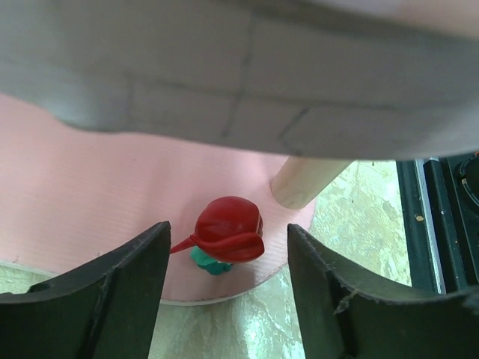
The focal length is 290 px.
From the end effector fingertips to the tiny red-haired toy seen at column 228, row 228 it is 10 mm.
